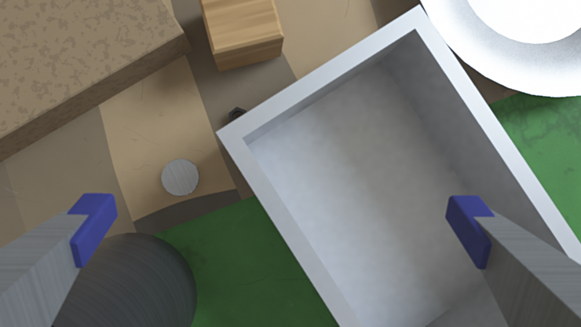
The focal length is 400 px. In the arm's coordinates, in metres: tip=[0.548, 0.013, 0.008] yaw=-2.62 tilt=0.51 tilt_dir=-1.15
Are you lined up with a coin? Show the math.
Coin: pixel (180, 177)
Where the gripper would land: (274, 195)
Gap right in the image ≈ -0.049 m
Gap up in the image ≈ 0.007 m
Image right, in the arm's axes = (cos(yaw), sin(yaw)) = (cos(-2.62), sin(-2.62)) = (-0.867, -0.498)
Image up, in the arm's axes = (-sin(yaw), cos(yaw)) = (0.498, -0.867)
Move = gap right * image right + gap up * image up = -0.049 * (-0.867, -0.498) + 0.007 * (0.498, -0.867) = (0.046, 0.018) m
New position = tip + move = (0.548, 0.013) + (0.046, 0.018) = (0.594, 0.031) m
Distance to move = sqrt(0.046^2 + 0.018^2) = 0.049 m
Lined up (within 0.02 m)? 0.049 >= 0.02, so no
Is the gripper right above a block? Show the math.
Block: pixel (240, 20)
Where the gripper would land: (274, 195)
Gap right in the image ≈ -0.016 m
Gap up in the image ≈ 0.082 m
Image right, in the arm's axes = (cos(yaw), sin(yaw)) = (cos(-2.62), sin(-2.62)) = (-0.867, -0.498)
Image up, in the arm's axes = (-sin(yaw), cos(yaw)) = (0.498, -0.867)
Move = gap right * image right + gap up * image up = -0.016 * (-0.867, -0.498) + 0.082 * (0.498, -0.867) = (0.055, -0.063) m
New position = tip + move = (0.548, 0.013) + (0.055, -0.063) = (0.603, -0.050) m
Distance to move = sqrt(0.055^2 + (-0.063)^2) = 0.084 m
Lined up (within 0.02 m)? 0.084 >= 0.02, so no
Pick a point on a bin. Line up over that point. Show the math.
Bin: pixel (390, 180)
Where the gripper would land: (274, 195)
Gap right in the image ≈ 0.066 m
Gap up in the image ≈ 0.006 m
Image right, in the arm's axes = (cos(yaw), sin(yaw)) = (cos(-2.62), sin(-2.62)) = (-0.867, -0.498)
Image up, in the arm's axes = (-sin(yaw), cos(yaw)) = (0.498, -0.867)
Move = gap right * image right + gap up * image up = 0.066 * (-0.867, -0.498) + 0.006 * (0.498, -0.867) = (-0.054, -0.038) m
New position = tip + move = (0.548, 0.013) + (-0.054, -0.038) = (0.494, -0.025) m
Distance to move = sqrt((-0.054)^2 + (-0.038)^2) = 0.066 m
Lined up before moving (within 0.02 m)? 0.066 >= 0.02, so no
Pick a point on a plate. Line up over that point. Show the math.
Plate: pixel (528, 14)
Where the gripper would land: (274, 195)
Gap right in the image ≈ 0.149 m
Gap up in the image ≈ 0.103 m
Image right, in the arm's axes = (cos(yaw), sin(yaw)) = (cos(-2.62), sin(-2.62)) = (-0.867, -0.498)
Image up, in the arm's axes = (-sin(yaw), cos(yaw)) = (0.498, -0.867)
Move = gap right * image right + gap up * image up = 0.149 * (-0.867, -0.498) + 0.103 * (0.498, -0.867) = (-0.078, -0.164) m
New position = tip + move = (0.548, 0.013) + (-0.078, -0.164) = (0.470, -0.151) m
Distance to move = sqrt((-0.078)^2 + (-0.164)^2) = 0.182 m
Lined up before moving (within 0.02 m)? 0.182 >= 0.02, so no
